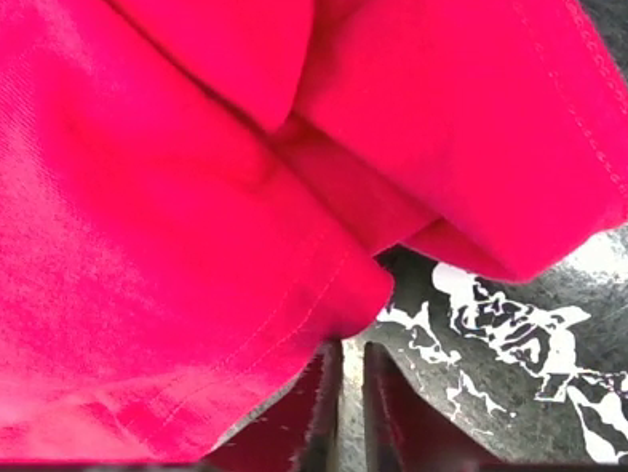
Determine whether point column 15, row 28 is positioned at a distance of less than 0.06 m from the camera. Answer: no
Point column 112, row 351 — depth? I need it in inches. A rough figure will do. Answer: 6 in or so.
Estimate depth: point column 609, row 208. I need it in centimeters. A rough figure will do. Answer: Estimated at 12 cm.
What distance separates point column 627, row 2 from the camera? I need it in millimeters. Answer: Depth: 141 mm.
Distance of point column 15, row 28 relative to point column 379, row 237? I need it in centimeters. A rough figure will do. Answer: About 8 cm apart.
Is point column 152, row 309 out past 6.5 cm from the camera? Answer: yes
